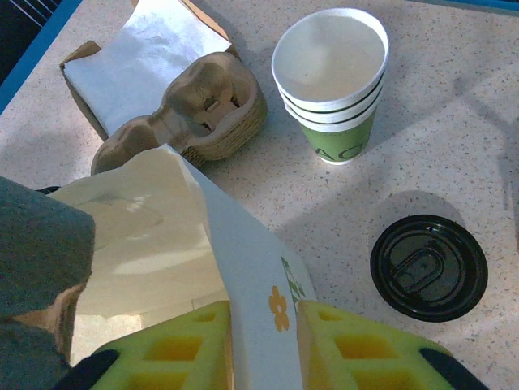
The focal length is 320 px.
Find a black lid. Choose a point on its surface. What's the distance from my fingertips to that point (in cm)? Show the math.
Where the fingertips would meet: at (265, 316), depth ~ 9.3 cm
Black lid: at (430, 272), depth ~ 28.1 cm
Forward = object depth - fingertip depth = 28.1 - 9.3 = 18.8 cm
Right of the fingertips ~ 15.0 cm
Down from the fingertips ~ 3.2 cm
Straight-line distance = sqrt(forward**2 + right**2 + down**2) = sqrt(18.8**2 + 15.0**2 + 3.2**2) = 24.3 cm
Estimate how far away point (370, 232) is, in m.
0.331
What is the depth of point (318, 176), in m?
0.366
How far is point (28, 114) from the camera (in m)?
0.561
